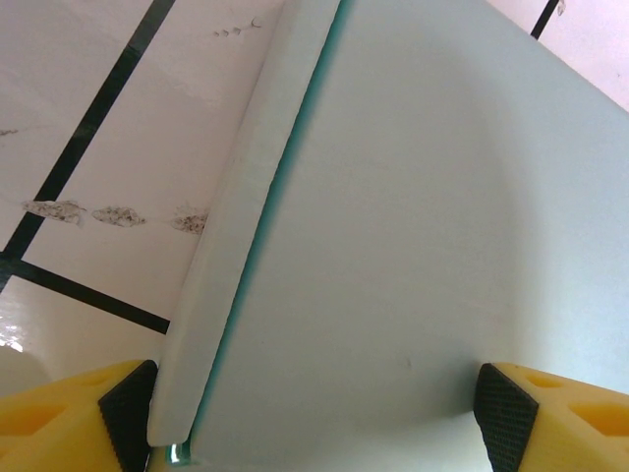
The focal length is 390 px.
> Is the fingertip distance to the box at (423, 215) shorter than 0.068 m?
Yes
